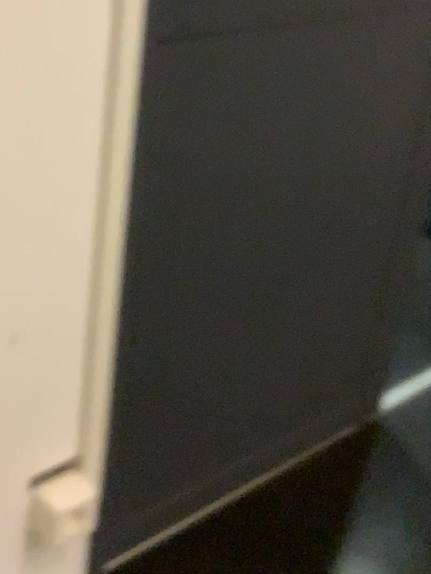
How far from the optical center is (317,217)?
1.72m

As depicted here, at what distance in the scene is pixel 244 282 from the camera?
1.65 m

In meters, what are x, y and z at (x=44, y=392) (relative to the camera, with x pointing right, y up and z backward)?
(-0.23, -0.14, -1.25)

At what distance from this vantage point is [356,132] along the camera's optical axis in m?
1.67

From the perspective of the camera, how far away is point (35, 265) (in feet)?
3.71

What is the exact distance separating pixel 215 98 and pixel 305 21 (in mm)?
209

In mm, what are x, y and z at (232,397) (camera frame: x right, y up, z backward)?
(31, -205, -1782)

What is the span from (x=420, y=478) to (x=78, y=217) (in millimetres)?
1198

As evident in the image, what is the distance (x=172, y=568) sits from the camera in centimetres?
176

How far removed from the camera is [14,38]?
96cm

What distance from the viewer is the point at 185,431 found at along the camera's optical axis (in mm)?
1762

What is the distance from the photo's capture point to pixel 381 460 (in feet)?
6.83

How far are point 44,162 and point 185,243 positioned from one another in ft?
1.51

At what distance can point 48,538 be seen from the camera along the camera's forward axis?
1.37m

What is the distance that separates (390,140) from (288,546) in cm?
79

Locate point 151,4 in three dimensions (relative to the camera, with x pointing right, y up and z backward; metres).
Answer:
(-0.08, 0.34, -1.09)
